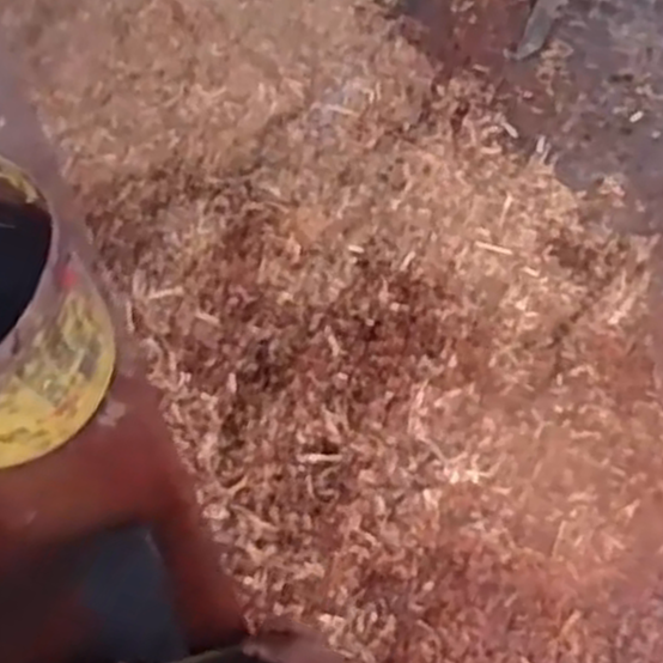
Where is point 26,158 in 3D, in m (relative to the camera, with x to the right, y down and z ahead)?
(-0.242, -0.138, 0.785)

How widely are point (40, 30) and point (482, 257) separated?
0.851 metres

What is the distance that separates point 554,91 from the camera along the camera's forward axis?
6.271ft

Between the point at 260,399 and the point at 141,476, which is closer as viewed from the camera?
the point at 141,476

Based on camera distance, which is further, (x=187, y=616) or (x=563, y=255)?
(x=563, y=255)

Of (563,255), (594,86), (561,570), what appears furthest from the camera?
(594,86)

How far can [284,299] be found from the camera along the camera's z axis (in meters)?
1.568

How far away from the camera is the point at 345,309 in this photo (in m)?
1.570

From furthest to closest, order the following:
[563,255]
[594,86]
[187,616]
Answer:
[594,86], [563,255], [187,616]

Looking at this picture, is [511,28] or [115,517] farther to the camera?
[511,28]

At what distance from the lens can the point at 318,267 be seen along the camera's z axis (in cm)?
160.0

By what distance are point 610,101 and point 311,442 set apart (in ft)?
3.229

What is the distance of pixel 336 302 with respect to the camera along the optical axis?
1.576 m

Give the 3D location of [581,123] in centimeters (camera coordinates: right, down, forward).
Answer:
(50.2, -41.6, 187.2)

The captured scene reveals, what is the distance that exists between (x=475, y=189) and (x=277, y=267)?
1.385ft

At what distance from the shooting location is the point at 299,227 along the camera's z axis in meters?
1.630

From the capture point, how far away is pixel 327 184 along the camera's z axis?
1.683 meters

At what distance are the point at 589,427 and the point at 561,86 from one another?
2.498 feet

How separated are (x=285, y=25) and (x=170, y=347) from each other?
0.773 meters

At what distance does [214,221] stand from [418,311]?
36.8 centimetres

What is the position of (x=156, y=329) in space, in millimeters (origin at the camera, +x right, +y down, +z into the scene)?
(-270, -2, 1504)

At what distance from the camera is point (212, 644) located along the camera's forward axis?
624mm

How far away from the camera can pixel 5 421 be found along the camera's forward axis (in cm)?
61.7
